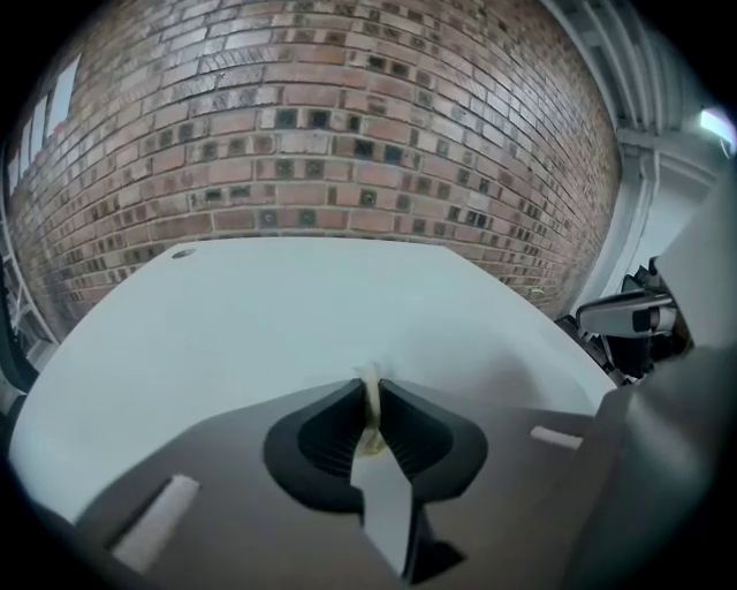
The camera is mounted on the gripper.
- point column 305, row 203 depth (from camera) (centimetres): 39
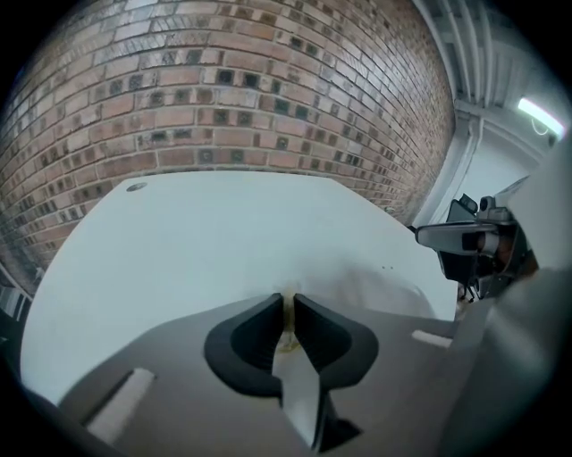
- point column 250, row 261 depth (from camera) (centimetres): 15
